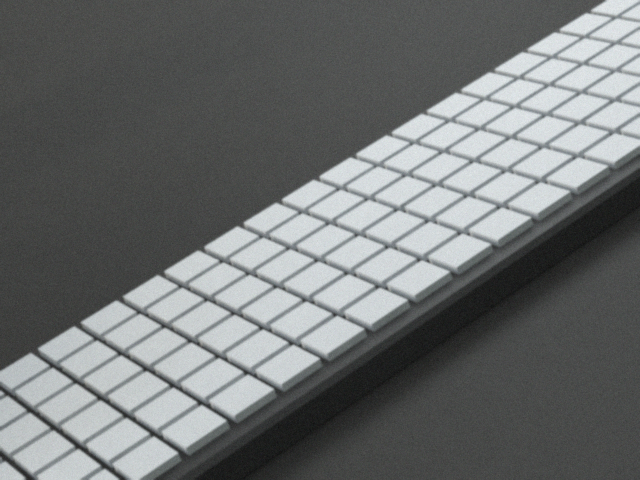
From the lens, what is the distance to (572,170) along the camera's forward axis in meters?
0.60

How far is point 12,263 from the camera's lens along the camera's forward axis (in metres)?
0.73

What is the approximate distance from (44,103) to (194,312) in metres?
0.33

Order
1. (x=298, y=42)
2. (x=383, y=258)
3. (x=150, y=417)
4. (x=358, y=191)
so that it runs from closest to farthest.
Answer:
(x=150, y=417)
(x=383, y=258)
(x=358, y=191)
(x=298, y=42)

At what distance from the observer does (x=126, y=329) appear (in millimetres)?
603

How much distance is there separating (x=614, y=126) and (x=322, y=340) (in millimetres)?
149

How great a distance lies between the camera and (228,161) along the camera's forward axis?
74.9 centimetres

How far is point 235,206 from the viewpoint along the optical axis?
0.70 meters

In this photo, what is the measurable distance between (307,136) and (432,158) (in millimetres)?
109

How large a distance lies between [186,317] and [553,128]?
0.16 m

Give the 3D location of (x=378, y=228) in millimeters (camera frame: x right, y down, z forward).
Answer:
(21, -4, 610)

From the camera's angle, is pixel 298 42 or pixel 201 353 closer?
pixel 201 353

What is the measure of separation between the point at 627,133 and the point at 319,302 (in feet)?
0.44

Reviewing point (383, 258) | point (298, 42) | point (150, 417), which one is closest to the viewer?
point (150, 417)

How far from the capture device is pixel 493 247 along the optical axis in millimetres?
578

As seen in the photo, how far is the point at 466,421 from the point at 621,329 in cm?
6.1

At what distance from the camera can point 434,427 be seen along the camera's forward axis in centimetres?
52.1

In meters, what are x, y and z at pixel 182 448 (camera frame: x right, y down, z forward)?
(-0.043, 0.066, 0.526)

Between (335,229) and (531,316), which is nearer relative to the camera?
(531,316)

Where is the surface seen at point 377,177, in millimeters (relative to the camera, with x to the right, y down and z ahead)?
(22, -24, 647)

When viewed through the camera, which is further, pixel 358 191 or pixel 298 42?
pixel 298 42

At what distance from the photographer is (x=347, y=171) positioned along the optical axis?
0.66 metres

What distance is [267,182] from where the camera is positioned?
716 mm
